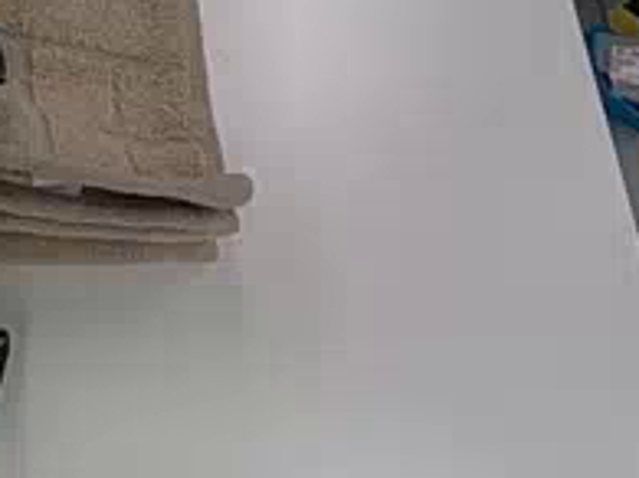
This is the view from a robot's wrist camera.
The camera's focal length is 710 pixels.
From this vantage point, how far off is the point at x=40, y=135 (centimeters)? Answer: 20.8 cm
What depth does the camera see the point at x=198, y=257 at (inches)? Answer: 9.7 in
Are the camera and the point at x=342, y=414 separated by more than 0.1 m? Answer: yes
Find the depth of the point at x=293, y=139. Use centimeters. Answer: 28.8 cm
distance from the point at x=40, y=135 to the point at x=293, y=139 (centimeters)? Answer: 10.9 cm
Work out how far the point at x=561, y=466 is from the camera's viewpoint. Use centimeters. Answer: 31.9 cm
